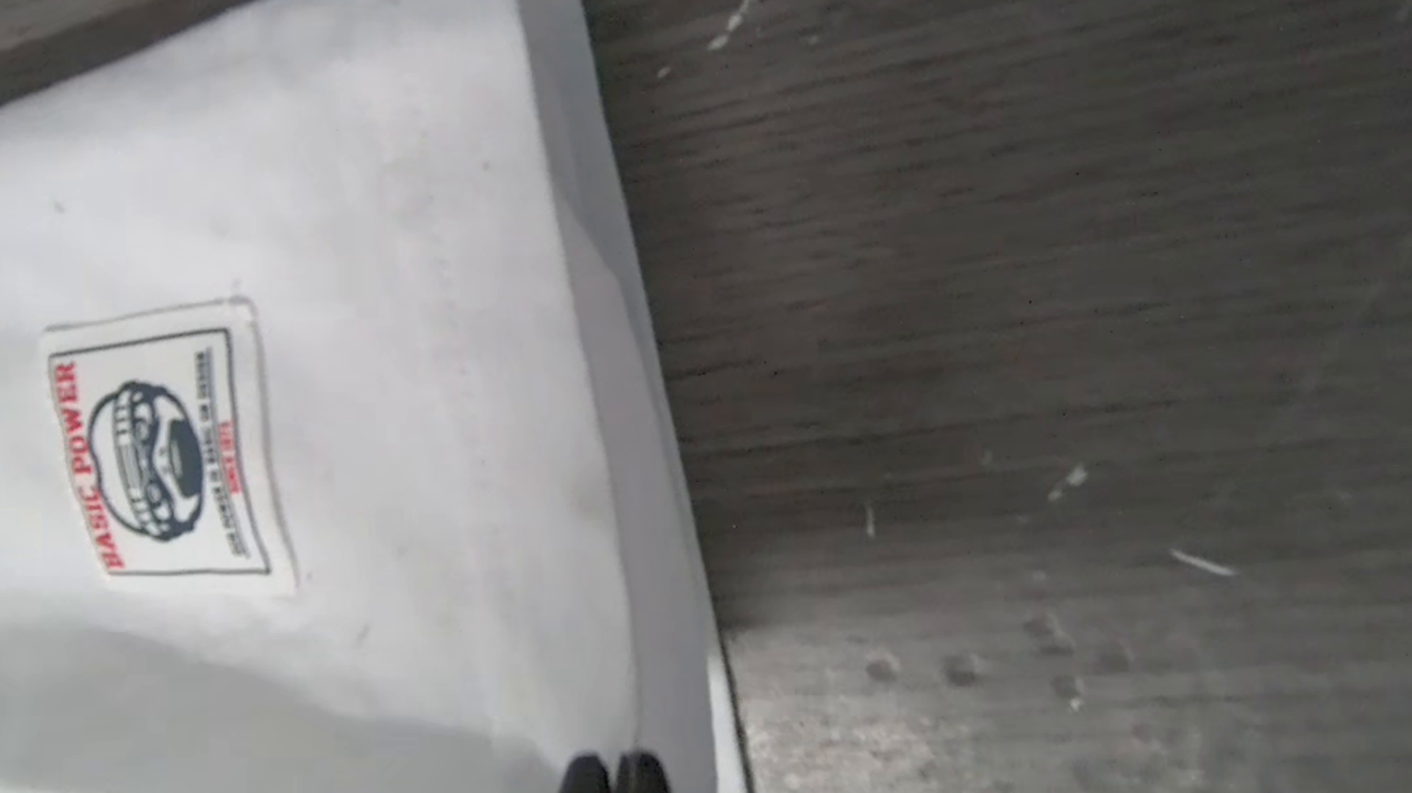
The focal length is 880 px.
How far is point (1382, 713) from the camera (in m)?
0.108
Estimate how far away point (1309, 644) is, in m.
0.109
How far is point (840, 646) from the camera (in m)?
0.127
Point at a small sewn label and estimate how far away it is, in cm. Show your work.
Position in the image: (160, 414)
Edge pixels: (145, 313), (185, 574)
Apparent span = sqrt((185 - 145)^2 + (574 - 313)^2) = 264 px
True span ≈ 3.7 cm
Depth = focal length * true span / apparent span = 880 * 3.7 / 264 = 12.3 cm
